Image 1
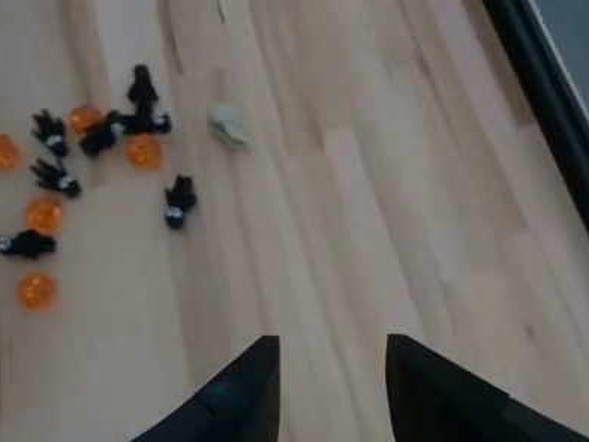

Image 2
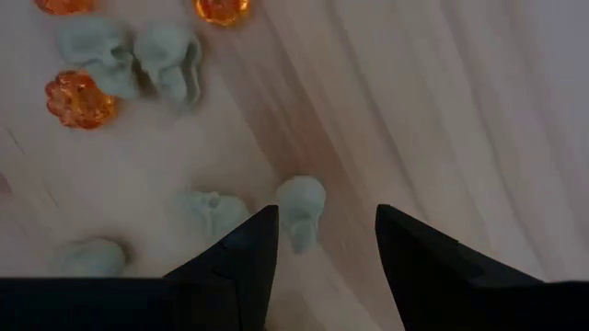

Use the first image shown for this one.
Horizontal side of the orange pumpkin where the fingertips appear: right
